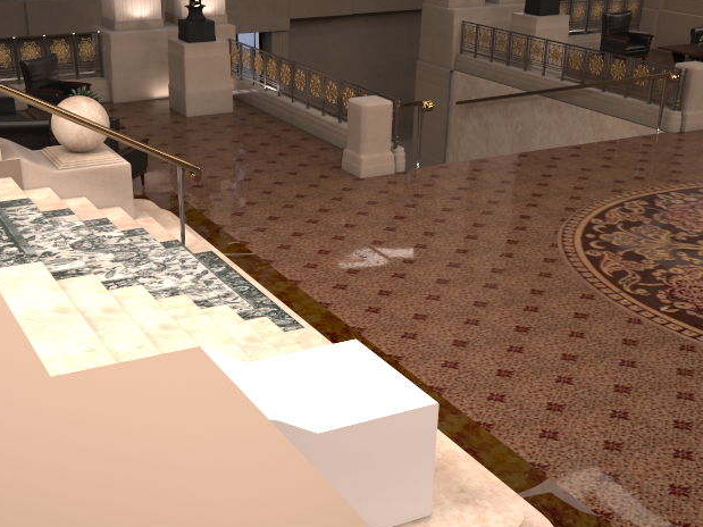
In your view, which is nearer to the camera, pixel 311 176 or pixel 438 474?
pixel 438 474

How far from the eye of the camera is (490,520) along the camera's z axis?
5068 mm

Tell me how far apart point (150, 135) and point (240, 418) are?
929cm

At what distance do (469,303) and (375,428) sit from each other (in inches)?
139

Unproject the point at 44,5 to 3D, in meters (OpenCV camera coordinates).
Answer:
(-6.14, -5.14, 20.39)

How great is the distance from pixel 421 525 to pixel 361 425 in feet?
2.40

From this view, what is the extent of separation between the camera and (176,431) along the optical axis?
4240mm

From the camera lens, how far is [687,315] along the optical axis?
26.3ft

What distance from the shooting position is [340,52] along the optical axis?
974 inches

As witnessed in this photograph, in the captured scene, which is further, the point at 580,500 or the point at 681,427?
the point at 681,427

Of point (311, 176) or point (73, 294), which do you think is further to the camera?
point (311, 176)

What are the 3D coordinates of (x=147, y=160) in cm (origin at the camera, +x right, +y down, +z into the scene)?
(-222, -111, 1096)

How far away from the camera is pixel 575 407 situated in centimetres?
654

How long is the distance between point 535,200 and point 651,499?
218 inches

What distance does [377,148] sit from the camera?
449 inches

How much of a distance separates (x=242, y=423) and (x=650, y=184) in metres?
8.12

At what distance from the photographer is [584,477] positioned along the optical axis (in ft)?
18.9

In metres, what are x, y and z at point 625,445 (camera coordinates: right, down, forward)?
(1.66, 1.11, 6.10)

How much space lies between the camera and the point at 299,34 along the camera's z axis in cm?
2407

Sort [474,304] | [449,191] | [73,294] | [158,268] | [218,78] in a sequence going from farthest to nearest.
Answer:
[218,78] → [449,191] → [474,304] → [158,268] → [73,294]

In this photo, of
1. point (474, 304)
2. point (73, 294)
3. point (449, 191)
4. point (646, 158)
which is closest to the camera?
point (73, 294)

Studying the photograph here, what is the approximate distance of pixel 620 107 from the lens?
14.3 meters

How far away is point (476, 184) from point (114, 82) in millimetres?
6239
